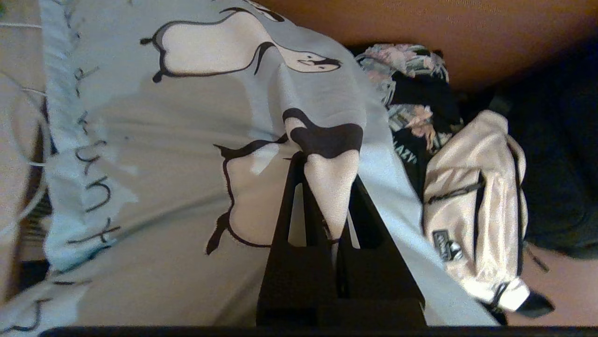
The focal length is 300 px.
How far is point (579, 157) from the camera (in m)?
0.415
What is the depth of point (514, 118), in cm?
47.2
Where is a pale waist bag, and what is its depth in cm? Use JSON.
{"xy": [474, 198], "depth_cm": 42.3}
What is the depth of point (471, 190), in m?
0.423
